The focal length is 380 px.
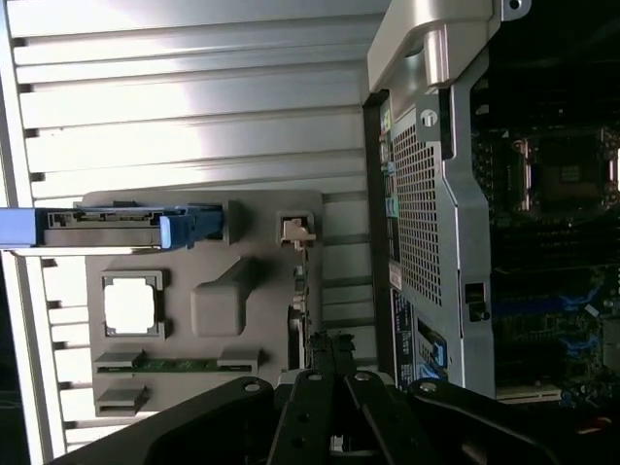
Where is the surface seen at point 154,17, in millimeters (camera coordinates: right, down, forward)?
(-140, -192, 342)

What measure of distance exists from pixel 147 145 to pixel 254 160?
0.326 ft

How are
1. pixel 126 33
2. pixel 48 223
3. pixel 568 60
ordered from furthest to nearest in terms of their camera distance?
pixel 126 33
pixel 568 60
pixel 48 223

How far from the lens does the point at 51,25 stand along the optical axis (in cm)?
34.3

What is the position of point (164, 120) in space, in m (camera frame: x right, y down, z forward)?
(-0.133, -0.103, 0.350)

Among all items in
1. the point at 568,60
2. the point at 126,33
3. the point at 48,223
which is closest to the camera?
the point at 48,223

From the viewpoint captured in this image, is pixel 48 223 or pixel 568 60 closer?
pixel 48 223

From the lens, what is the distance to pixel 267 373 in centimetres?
36.1

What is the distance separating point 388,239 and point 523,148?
5.62 inches

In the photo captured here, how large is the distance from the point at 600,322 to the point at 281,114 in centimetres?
35.0

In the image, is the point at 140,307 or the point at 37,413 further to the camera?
the point at 37,413

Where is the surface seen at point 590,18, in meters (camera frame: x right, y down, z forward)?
(0.173, -0.131, 0.236)

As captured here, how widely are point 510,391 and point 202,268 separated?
0.302 m

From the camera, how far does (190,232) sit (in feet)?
0.723

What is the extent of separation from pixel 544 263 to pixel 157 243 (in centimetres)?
32.4

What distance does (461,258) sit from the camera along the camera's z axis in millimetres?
191

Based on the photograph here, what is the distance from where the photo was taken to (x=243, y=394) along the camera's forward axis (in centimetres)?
9.6

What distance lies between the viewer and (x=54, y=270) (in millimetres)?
357

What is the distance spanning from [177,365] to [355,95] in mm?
292

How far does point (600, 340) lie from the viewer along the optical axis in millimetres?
349

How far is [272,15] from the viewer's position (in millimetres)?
342

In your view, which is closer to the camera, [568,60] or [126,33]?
[568,60]

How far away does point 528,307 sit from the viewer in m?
0.345
